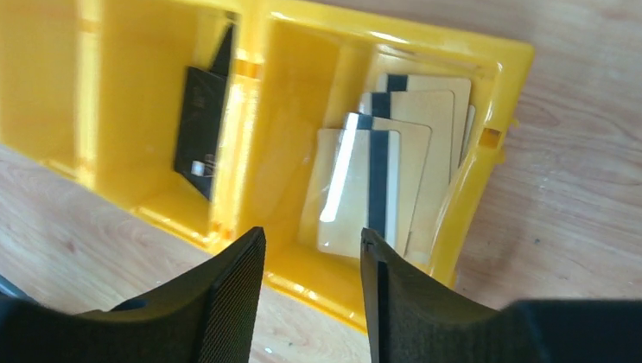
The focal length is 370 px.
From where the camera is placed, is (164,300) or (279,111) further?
(279,111)

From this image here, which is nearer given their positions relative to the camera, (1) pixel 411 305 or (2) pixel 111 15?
(1) pixel 411 305

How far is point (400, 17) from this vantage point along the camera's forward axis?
0.218 metres

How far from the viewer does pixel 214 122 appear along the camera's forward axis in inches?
11.06

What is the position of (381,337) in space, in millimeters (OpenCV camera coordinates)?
(14, 37, 86)

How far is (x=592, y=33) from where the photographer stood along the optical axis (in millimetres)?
179

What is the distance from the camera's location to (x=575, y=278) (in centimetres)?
20.1

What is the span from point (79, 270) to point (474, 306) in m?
0.476

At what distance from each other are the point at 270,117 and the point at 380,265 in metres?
0.117

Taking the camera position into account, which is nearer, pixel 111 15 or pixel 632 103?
pixel 632 103

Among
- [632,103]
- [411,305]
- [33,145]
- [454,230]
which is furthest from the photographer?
[33,145]

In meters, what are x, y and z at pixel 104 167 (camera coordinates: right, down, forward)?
(-0.148, -0.010, 0.255)

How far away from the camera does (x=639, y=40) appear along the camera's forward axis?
17.2 centimetres

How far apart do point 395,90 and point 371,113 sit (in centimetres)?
2.0

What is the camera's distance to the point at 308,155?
244 millimetres

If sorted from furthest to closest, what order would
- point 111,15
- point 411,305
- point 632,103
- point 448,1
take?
point 111,15
point 448,1
point 632,103
point 411,305

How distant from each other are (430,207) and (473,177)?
82 millimetres

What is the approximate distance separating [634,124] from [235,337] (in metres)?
0.205

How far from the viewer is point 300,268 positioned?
247 millimetres

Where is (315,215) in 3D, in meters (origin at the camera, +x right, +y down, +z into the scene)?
(-0.003, 0.024, 0.262)

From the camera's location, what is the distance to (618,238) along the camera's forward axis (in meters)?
0.189

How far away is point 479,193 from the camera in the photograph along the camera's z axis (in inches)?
5.68
